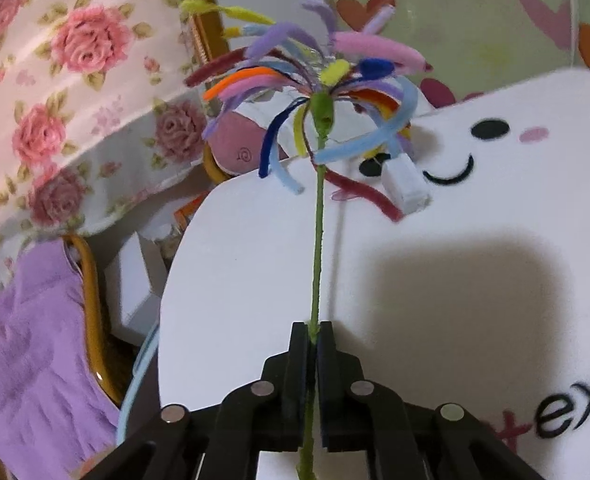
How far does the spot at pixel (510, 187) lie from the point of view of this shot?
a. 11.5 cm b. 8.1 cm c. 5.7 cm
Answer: a. 11.5 cm
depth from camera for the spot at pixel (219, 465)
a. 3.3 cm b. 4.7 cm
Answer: b. 4.7 cm
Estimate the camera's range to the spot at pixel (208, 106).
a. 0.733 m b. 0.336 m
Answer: a. 0.733 m
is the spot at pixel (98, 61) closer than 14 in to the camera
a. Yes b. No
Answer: b. No
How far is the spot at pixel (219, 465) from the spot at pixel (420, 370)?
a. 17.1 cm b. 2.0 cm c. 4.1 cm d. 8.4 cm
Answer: d. 8.4 cm
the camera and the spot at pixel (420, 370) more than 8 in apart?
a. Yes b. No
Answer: b. No
